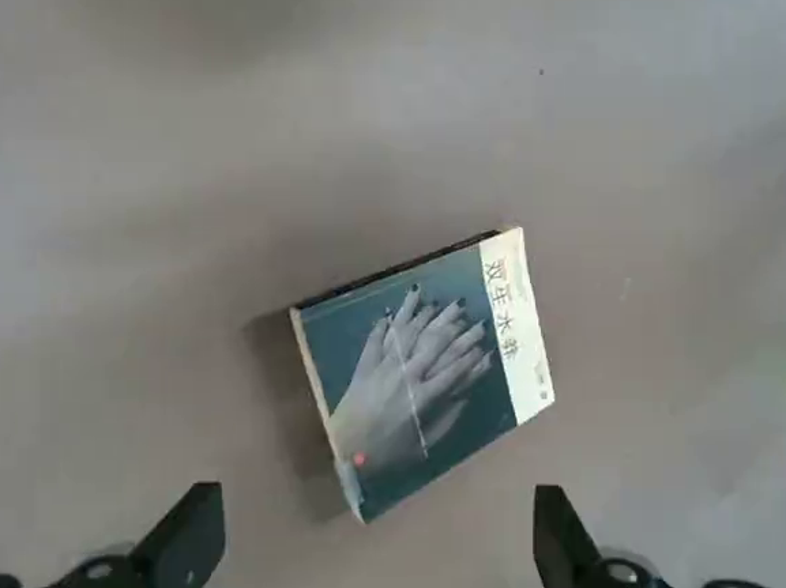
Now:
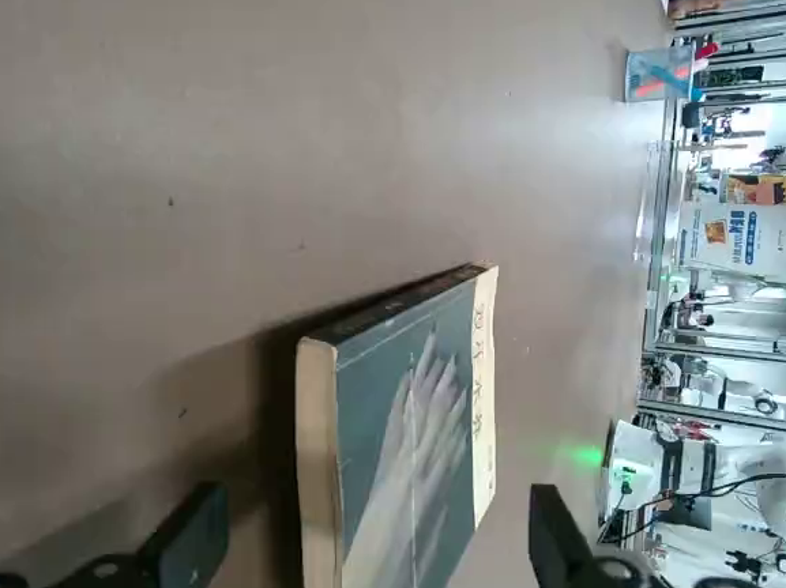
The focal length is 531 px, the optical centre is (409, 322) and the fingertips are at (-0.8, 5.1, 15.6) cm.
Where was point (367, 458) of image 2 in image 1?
[344, 368]
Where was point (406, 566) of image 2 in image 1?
[409, 431]
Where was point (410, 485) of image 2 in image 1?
[403, 383]
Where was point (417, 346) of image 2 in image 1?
[395, 301]
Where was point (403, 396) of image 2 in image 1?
[383, 331]
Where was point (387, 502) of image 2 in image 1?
[372, 391]
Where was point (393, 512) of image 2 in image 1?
[381, 397]
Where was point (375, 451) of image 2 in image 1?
[351, 363]
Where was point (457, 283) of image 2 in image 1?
[449, 252]
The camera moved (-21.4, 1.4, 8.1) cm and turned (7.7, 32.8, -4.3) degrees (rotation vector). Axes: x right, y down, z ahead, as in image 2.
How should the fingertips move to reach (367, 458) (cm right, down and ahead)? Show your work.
In image 1: (344, 368)
Lens distortion: small
Without the rotation = (344, 368) rotated by (-7.7, -32.8, 4.3) degrees = (-49, 448)
Shift in x = -49 - 367 = -416 px
Pixels from centre = -49 - 409 = -458 px
Depth = (focal length * move right - pixels from centre * move ahead) / shift = (531 * (-21.4) - (-458) * 8.1) / (-416) = (-11363.4 - (-3709.8)) / (-416) = -7653.6 / (-416) = 18.4 cm
Right of the camera = (x - centre x) * depth / focal length = (367 - 409) * 18.4 / 531 = -1.5 cm
Down from the camera = (y - centre y) * depth / focal length = (458 - 322) * 18.4 / 531 = 4.7 cm
From the fingertips = (right, down, depth) - fingertips = (-1.5, 4.7, 18.4) - (-0.8, 5.1, 15.6) = (-0.7, -0.4, 2.8) cm
Between the fingers? no
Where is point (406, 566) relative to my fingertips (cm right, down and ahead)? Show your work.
In image 1: (409, 431)
Lens distortion: small
Without the rotation = (409, 431) rotated by (-7.7, -32.8, 4.3) degrees = (44, 526)
Shift in x = 44 - 406 = -362 px
Pixels from centre = 44 - 409 = -365 px
Depth = (focal length * move right - pixels from centre * move ahead) / shift = (531 * (-21.4) - (-365) * 8.1) / (-362) = (-11363.4 - (-2956.5)) / (-362) = -8406.9 / (-362) = 23.2 cm
Right of the camera: about -0.1 cm
Down from the camera: about 10.9 cm
From the fingertips = (right, down, depth) - fingertips = (-0.1, 10.9, 23.2) - (-0.8, 5.1, 15.6) = (0.7, 5.8, 7.6) cm
Between the fingers? no
